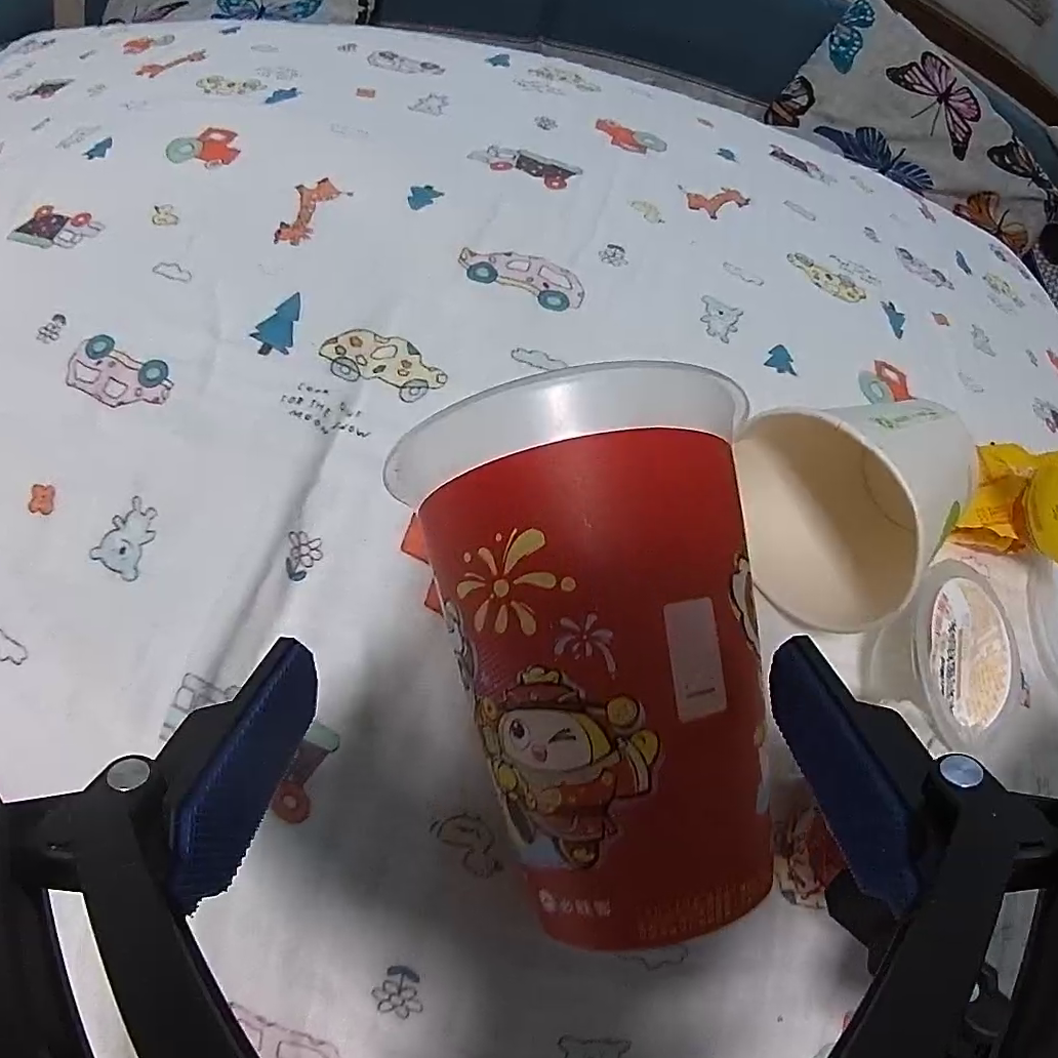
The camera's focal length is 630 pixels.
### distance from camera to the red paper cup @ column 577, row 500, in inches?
4.6 inches

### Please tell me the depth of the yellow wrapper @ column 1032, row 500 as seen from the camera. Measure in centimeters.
19.0 centimeters

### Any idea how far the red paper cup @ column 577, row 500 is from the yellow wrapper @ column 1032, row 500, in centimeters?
19.9 centimeters

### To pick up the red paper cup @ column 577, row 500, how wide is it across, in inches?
2.4 inches

